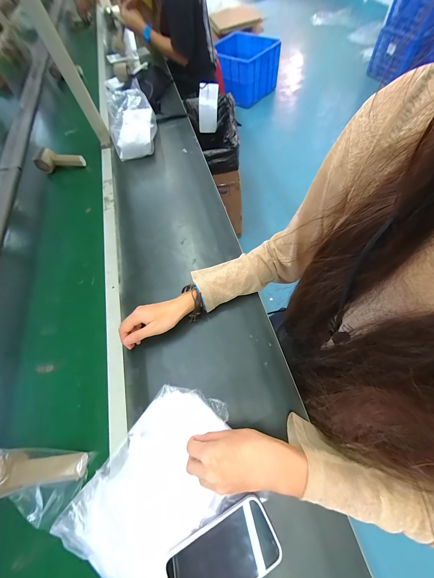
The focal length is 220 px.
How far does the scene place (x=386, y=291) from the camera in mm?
214

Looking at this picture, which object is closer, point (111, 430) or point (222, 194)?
point (111, 430)

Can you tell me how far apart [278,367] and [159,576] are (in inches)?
12.77

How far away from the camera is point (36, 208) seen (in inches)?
46.95

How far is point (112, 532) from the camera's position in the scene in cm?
29.9

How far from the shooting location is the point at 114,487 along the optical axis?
328 millimetres

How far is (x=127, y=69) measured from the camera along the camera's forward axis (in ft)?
3.012

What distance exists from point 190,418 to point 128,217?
52.0 centimetres

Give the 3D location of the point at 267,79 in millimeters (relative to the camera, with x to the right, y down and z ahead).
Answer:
(487, -2034, 2089)

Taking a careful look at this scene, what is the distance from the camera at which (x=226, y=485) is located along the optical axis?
260 mm

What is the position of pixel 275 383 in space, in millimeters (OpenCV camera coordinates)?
(108, 175, 398)

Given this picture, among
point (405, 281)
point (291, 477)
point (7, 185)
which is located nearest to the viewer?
point (405, 281)

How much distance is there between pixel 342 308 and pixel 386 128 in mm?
179

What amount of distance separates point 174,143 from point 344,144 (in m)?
0.654

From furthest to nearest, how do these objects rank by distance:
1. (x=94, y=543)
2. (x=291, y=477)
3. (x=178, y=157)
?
(x=178, y=157)
(x=94, y=543)
(x=291, y=477)

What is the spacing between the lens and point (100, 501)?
1.029 feet

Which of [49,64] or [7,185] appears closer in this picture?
[7,185]

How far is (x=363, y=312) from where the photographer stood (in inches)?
9.14

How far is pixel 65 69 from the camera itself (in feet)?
1.706

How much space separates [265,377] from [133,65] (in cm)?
138.0

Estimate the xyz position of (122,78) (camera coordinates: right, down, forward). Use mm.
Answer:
(-395, -876, 898)

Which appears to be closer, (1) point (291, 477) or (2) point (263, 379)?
(1) point (291, 477)

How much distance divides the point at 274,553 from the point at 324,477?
151 millimetres
